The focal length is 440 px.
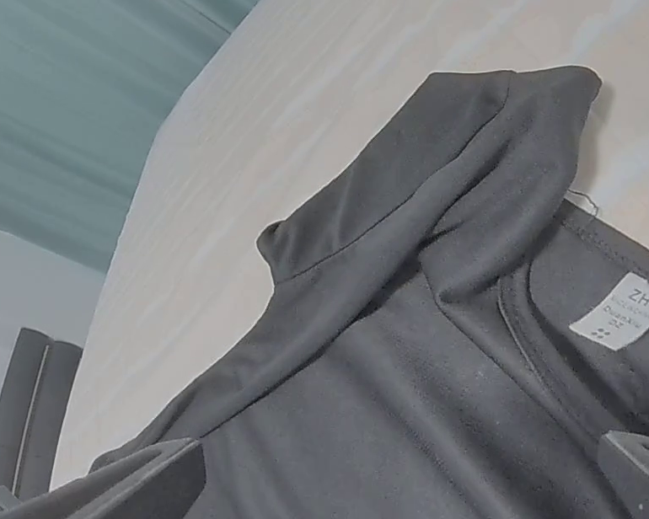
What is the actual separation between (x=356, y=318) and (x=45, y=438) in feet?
7.346

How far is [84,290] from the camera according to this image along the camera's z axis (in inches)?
91.24

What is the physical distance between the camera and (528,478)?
0.429 ft

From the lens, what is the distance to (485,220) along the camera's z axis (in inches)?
6.78

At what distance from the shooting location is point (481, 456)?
147mm

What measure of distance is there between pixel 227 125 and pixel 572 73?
559 mm

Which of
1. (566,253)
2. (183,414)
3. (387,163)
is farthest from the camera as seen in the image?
(183,414)

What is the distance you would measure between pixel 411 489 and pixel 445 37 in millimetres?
280

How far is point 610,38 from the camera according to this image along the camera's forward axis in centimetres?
16.7

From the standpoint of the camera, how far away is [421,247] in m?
0.202

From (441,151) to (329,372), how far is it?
133 mm

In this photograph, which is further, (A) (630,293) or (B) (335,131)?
(B) (335,131)

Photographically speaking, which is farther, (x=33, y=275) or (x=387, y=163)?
(x=33, y=275)

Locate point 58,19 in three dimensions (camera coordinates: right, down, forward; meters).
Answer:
(-0.995, -0.839, 1.347)

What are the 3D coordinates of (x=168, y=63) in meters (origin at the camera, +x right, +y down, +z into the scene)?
(-0.608, -0.724, 1.535)

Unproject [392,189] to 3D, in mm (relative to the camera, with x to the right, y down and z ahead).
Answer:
(38, -39, 241)

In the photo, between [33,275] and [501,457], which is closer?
[501,457]

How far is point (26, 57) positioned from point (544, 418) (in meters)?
1.991

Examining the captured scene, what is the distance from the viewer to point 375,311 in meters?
0.221

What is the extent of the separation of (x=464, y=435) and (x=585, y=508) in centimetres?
5.3

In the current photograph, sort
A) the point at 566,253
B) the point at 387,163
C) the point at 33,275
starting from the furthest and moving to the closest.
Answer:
1. the point at 33,275
2. the point at 387,163
3. the point at 566,253

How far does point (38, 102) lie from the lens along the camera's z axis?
1.617 metres

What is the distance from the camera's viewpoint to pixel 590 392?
0.124m
